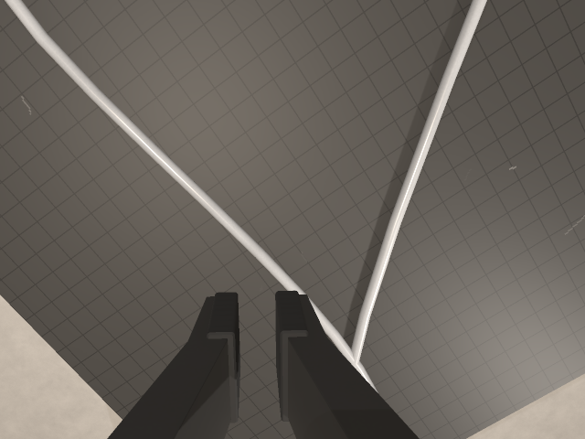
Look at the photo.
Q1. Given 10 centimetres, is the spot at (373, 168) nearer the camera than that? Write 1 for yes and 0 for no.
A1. 0

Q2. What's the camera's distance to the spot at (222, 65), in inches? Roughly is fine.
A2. 8

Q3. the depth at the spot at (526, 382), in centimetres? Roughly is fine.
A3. 27

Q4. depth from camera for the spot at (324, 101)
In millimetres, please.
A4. 212

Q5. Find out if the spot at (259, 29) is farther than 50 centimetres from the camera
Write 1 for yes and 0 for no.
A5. 0

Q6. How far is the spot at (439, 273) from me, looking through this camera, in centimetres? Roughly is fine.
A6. 25

